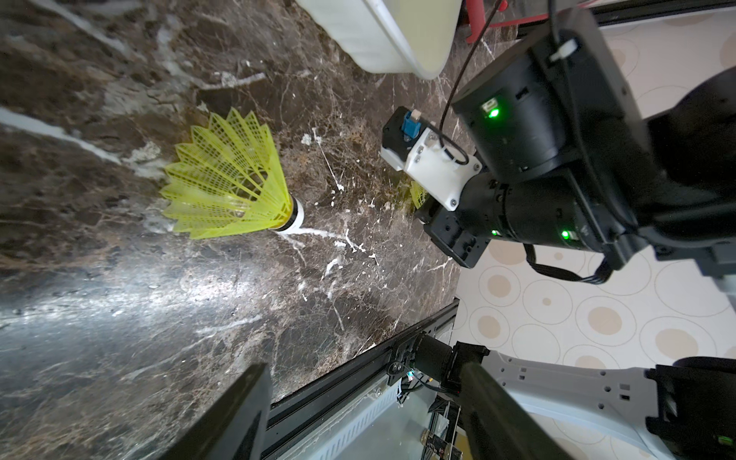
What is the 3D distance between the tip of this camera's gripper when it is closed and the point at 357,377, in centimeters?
29.0

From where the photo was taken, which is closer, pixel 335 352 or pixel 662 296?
pixel 335 352

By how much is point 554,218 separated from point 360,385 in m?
0.32

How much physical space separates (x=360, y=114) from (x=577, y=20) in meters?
0.17

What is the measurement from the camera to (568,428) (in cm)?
61.5

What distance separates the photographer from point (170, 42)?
0.411 feet

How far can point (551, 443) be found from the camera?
0.198ft

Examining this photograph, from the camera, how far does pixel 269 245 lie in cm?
19.5

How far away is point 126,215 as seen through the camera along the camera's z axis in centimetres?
12.6

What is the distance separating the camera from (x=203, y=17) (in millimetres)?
134

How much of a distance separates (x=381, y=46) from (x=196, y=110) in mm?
117

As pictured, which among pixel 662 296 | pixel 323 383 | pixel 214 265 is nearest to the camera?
pixel 214 265

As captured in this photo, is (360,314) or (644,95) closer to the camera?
(360,314)

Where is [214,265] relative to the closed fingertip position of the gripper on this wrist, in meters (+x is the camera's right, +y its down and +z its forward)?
(-0.096, -0.029, 0.070)

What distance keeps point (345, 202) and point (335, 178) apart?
2.7 centimetres

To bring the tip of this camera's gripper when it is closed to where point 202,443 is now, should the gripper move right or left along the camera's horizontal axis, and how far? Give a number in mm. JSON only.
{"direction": "left", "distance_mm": 38}

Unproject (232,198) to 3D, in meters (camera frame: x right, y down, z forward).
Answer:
(-0.083, -0.019, 0.163)

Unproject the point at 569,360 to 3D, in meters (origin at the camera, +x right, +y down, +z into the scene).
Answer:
(0.502, 0.299, 0.629)

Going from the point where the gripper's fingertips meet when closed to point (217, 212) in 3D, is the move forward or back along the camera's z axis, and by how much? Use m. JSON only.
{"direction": "forward", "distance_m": 0.057}

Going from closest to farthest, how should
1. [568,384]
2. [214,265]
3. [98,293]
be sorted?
[98,293], [214,265], [568,384]

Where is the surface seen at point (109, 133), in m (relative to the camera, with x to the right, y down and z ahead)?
(-0.114, -0.040, 0.115)

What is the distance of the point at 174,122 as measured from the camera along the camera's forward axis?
134 millimetres

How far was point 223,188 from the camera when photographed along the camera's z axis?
0.16 metres

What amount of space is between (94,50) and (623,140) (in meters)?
0.24

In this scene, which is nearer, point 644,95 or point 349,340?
point 349,340

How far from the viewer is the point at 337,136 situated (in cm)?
22.9

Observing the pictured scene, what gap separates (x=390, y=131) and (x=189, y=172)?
0.534ft
